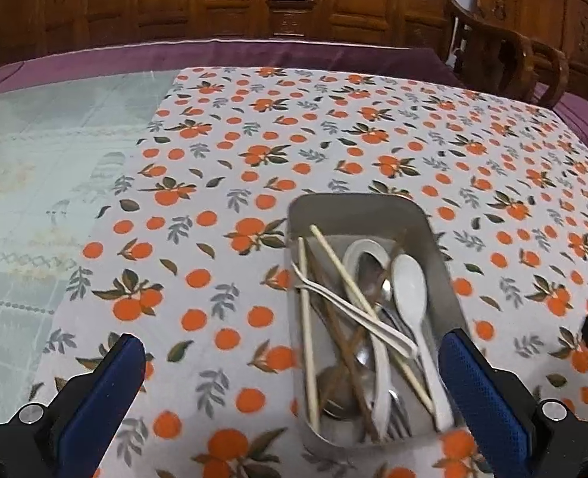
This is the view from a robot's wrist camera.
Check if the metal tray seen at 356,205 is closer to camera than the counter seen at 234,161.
yes
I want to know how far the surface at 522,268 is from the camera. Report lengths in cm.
34.4 centimeters
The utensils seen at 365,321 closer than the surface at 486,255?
yes
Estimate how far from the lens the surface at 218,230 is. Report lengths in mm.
355 millimeters
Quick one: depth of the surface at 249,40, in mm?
1100 millimeters
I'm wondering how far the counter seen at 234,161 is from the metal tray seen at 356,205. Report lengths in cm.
17.9 centimeters
